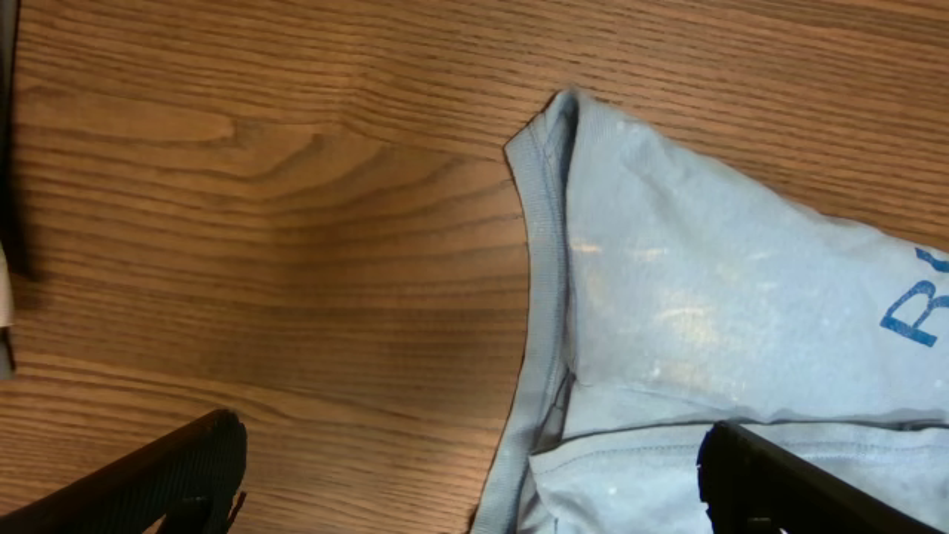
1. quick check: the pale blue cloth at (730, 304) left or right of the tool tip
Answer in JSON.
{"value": "right"}
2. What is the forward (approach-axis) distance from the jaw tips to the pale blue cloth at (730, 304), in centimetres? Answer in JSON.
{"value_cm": 11.6}
